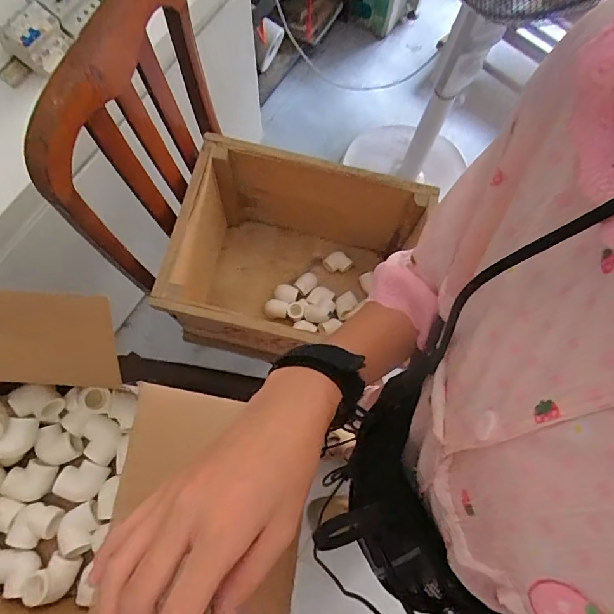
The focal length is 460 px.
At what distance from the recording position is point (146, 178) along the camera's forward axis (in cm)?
65.6

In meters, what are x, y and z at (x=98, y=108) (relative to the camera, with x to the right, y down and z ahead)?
(-0.226, -0.215, 0.495)

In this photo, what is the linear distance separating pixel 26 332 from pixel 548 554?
1.487 ft

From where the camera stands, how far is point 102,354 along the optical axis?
1.513 ft

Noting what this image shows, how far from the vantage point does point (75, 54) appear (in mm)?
453

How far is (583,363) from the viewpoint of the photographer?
0.187m

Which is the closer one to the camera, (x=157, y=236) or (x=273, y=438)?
(x=273, y=438)

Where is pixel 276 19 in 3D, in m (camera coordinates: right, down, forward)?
(-0.091, -0.854, 1.356)

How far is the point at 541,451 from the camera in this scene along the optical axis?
0.661 feet

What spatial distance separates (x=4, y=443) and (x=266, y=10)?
42.58 inches

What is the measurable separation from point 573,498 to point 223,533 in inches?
5.75

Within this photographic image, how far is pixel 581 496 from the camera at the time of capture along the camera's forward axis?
184mm

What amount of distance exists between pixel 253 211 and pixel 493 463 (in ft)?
2.585

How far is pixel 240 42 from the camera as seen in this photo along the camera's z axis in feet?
3.539

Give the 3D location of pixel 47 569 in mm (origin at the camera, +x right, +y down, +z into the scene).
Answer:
(-281, 284, 494)

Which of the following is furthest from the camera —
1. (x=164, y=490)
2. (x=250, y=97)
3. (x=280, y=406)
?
(x=250, y=97)

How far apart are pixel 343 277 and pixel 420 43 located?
104.1 cm

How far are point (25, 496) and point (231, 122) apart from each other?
3.526 feet

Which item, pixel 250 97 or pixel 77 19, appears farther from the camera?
pixel 250 97

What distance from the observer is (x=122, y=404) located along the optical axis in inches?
20.41

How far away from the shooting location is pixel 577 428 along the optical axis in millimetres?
186

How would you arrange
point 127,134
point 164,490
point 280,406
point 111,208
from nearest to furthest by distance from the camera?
point 164,490, point 280,406, point 127,134, point 111,208

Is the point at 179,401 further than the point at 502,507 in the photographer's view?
Yes
